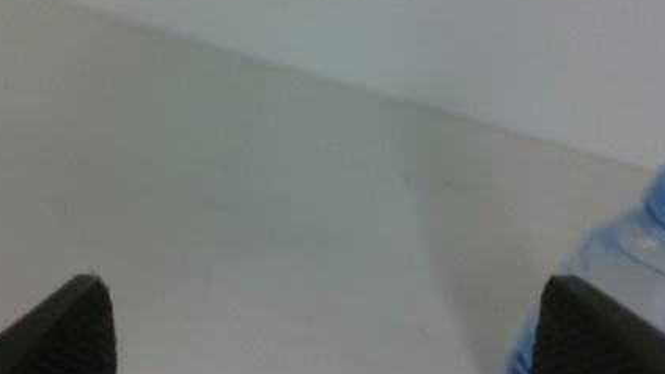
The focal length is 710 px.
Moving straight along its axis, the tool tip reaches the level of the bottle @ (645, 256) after 5.9 inches.
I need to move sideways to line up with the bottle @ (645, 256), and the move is 5.3 inches to the right.
